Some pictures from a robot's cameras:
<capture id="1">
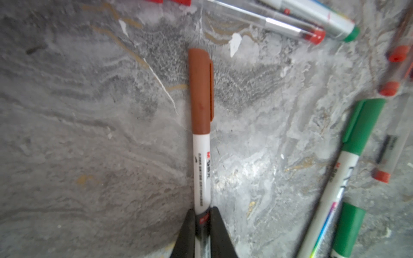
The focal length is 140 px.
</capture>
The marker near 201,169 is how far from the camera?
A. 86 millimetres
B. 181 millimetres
A
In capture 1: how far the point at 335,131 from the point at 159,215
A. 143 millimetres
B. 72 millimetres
A
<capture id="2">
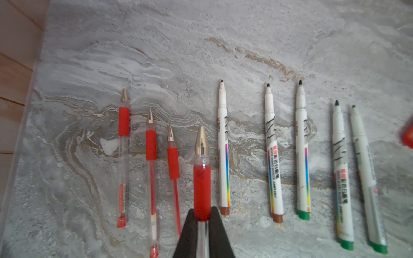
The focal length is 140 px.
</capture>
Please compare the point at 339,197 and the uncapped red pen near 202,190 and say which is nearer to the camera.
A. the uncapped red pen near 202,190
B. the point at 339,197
A
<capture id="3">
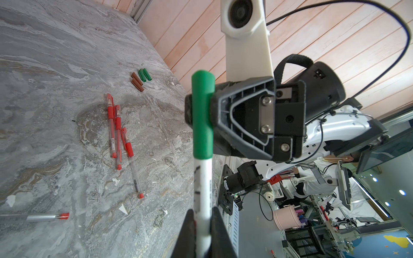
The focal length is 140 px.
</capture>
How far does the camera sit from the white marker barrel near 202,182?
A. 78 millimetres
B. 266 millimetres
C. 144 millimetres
A
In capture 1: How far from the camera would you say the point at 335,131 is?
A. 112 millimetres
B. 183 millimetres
A
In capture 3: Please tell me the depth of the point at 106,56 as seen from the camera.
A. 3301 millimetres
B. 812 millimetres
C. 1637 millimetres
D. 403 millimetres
D
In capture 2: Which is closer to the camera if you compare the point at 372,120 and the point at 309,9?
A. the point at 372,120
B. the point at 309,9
A
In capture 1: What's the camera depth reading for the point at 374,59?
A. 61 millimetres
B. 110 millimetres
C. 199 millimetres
B
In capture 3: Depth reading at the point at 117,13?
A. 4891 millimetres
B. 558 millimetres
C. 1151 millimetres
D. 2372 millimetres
B
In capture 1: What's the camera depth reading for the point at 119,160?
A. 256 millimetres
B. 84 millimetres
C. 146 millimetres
B
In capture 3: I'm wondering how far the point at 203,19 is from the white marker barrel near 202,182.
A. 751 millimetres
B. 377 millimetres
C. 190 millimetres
A
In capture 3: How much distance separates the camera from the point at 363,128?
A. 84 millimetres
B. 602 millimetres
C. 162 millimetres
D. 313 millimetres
D
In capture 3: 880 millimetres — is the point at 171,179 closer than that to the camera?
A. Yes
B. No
A
